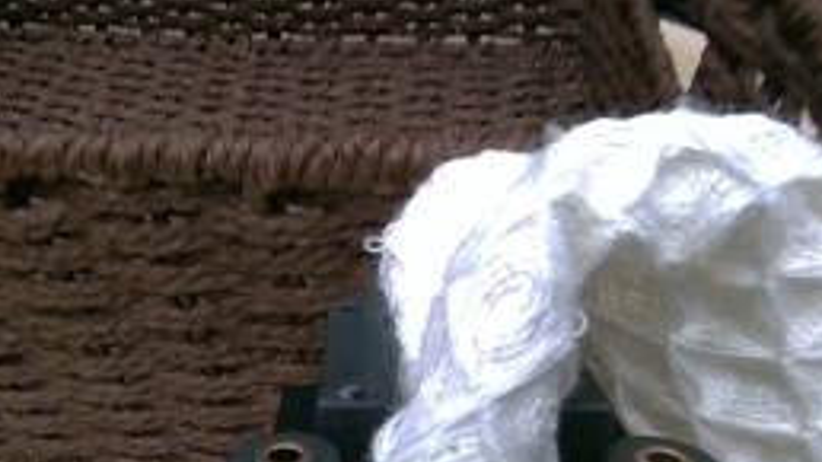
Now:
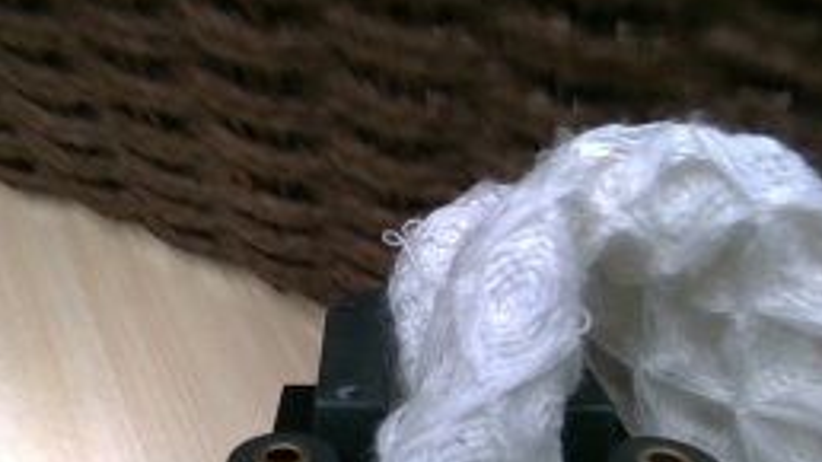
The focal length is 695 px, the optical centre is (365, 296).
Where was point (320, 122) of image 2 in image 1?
out of view
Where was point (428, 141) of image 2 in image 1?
out of view
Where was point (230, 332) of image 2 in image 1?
out of view
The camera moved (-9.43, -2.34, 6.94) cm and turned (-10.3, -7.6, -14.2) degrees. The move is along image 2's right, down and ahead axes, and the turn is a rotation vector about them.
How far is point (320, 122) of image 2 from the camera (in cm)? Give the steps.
Match in image 1: out of view, so can't triangulate
Estimated depth: about 11.4 cm
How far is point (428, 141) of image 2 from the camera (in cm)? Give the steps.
Match in image 1: out of view, so can't triangulate
Estimated depth: about 10.8 cm
